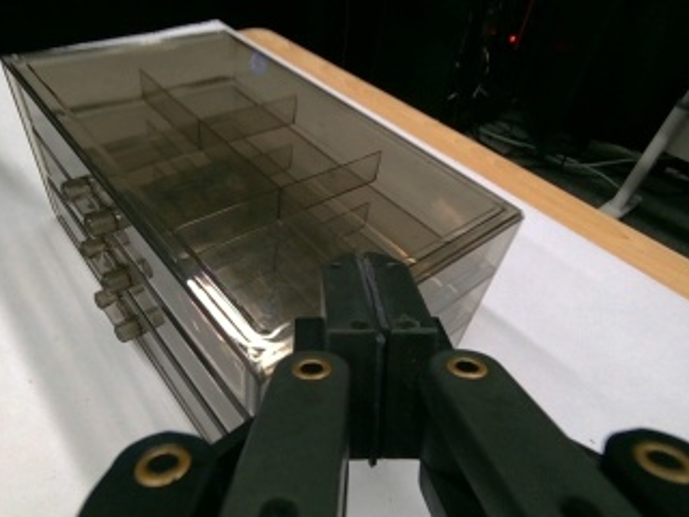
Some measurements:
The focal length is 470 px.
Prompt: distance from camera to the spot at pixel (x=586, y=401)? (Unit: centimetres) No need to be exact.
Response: About 26 centimetres.

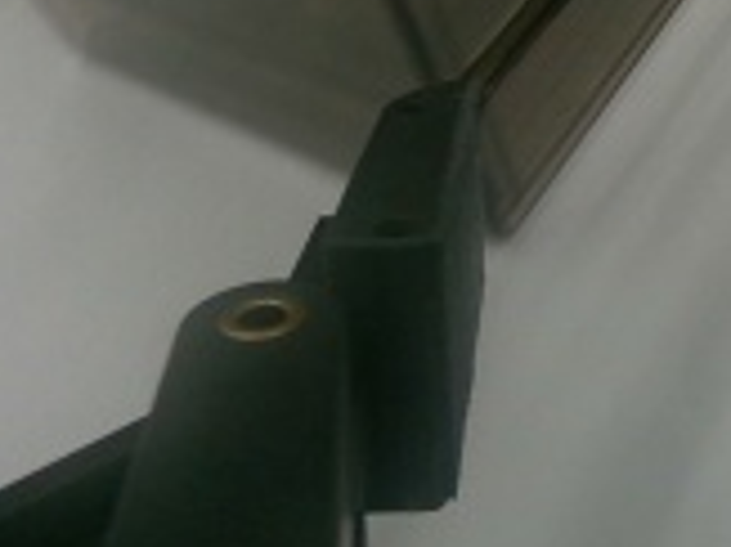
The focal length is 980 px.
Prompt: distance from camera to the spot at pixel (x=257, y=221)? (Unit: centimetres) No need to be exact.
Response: About 21 centimetres.

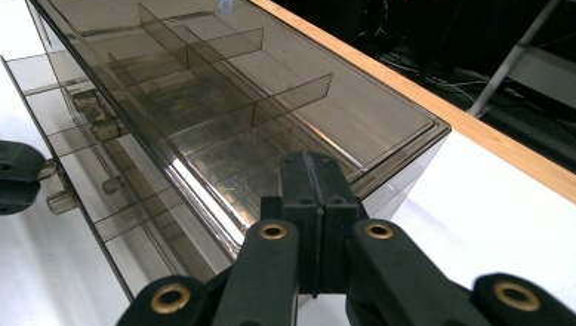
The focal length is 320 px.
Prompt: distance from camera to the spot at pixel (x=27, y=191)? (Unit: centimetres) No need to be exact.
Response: About 16 centimetres.

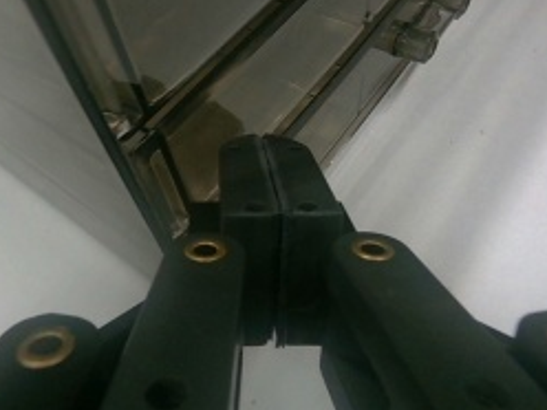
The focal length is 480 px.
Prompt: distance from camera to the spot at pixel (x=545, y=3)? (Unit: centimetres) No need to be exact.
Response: About 19 centimetres.

